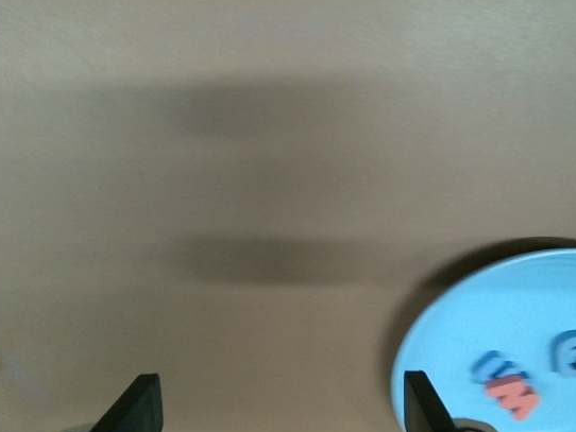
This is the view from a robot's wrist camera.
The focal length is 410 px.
Question: What's the depth of the spot at pixel <56, 333> in this frame?
Answer: 33.2 centimeters

Question: What's the depth of the spot at pixel <437, 194> in this frame?
Answer: 24.5 centimeters

Question: What's the depth of the spot at pixel <320, 126> in this frame?
Answer: 24.4 centimeters

